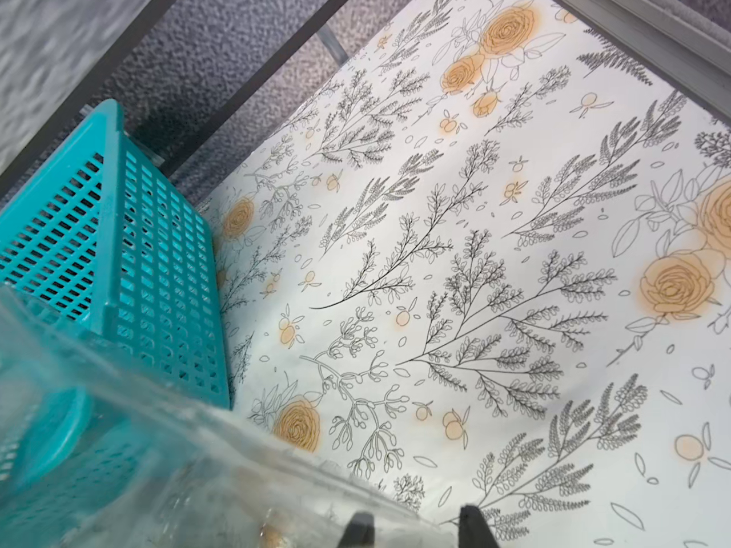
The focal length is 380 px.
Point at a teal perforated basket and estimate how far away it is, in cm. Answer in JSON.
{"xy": [99, 264], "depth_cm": 20.9}
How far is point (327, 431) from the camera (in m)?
0.234
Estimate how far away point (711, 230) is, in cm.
17.2
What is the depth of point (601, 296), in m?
0.185
